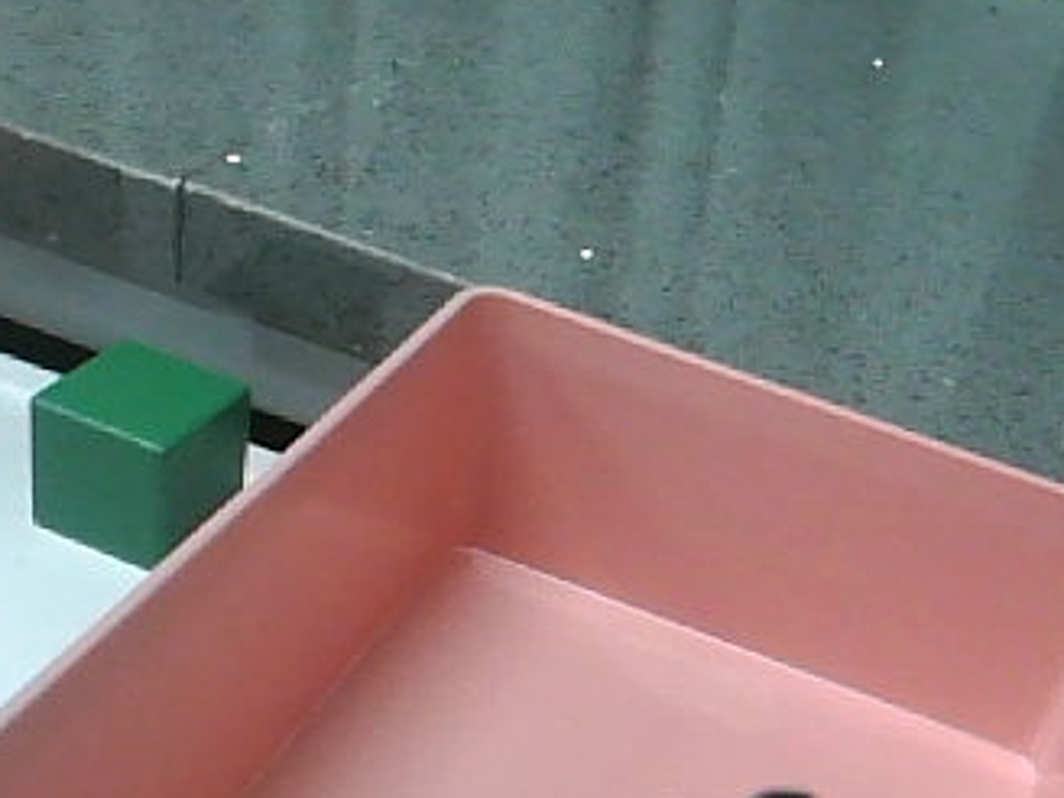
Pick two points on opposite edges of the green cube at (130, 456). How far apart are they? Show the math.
Real size ≈ 6.6 cm
Edges: (96, 545), (169, 358)
Size in pixels = √((169 − 96)² + (545 − 358)²) = 201 px
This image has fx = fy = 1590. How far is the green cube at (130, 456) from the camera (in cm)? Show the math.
Distance from the camera = focal length × real size ÷ size in pixels = 1590 × 6.6 ÷ 201 = 52.2 cm
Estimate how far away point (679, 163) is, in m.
0.659
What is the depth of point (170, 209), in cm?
54.5
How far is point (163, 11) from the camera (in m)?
0.657
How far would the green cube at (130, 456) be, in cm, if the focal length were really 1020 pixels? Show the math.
Distance from the camera = focal length × real size ÷ size in pixels = 1020 × 6.6 ÷ 201 = 33.5 cm
